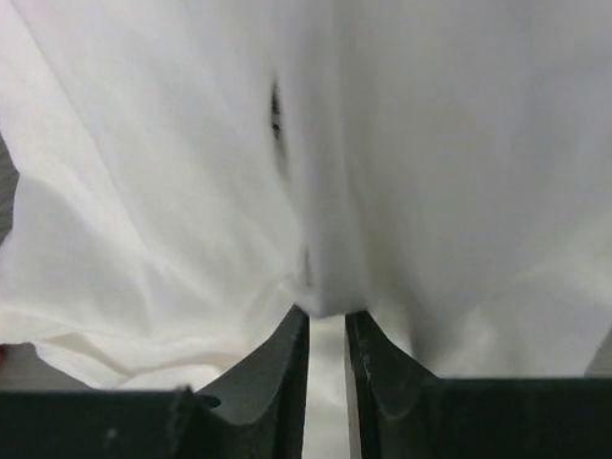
From where the picture was taken, the point at (x=608, y=178) is about 10 cm away.
Between the point at (x=69, y=44) and the point at (x=332, y=116), the object deeper in the scene is the point at (x=69, y=44).
Measured from the camera, the point at (x=56, y=267) sits behind the point at (x=207, y=429) by 14 cm.
Between the point at (x=185, y=69) and the point at (x=332, y=116), the distance is 4 cm.
